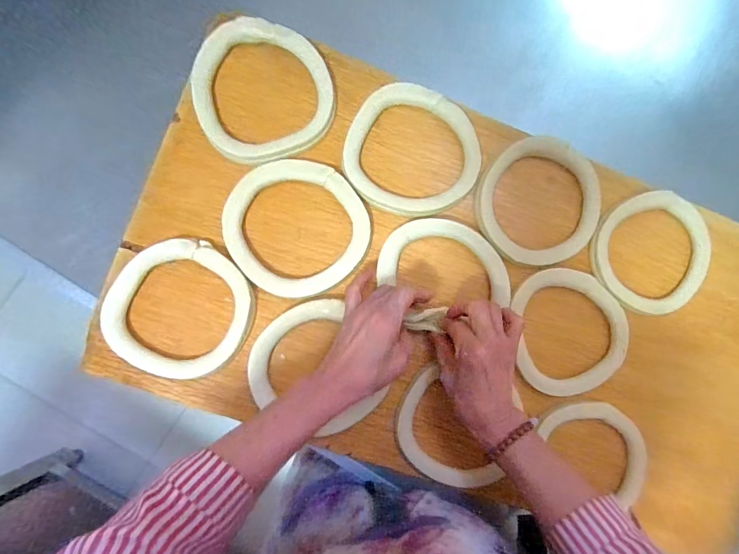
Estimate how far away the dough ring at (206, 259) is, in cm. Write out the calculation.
Opposite edges: (99, 309), (253, 309)
Actual size ≈ 16.5 cm
Apparent size = 253 - 99 = 154 px
Focal length ≈ 380 px
Depth = focal length · actual size / apparent size = 380 · 16.5 / 154 = 40.7 cm
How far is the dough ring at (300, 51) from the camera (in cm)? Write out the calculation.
Opposite edges: (252, 16), (252, 165)
Actual size ≈ 16.1 cm
Apparent size = 165 - 16 = 149 px
Depth = focal length · actual size / apparent size = 380 · 16.1 / 149 = 41.1 cm
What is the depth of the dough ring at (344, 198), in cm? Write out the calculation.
Opposite edges: (221, 229), (371, 229)
Actual size ≈ 16.5 cm
Apparent size = 371 - 221 = 150 px
Depth = focal length · actual size / apparent size = 380 · 16.5 / 150 = 41.8 cm
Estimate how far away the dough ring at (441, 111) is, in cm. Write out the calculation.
Opposite edges: (342, 152), (481, 152)
Actual size ≈ 15.8 cm
Apparent size = 481 - 342 = 139 px
Depth = focal length · actual size / apparent size = 380 · 15.8 / 139 = 43.2 cm
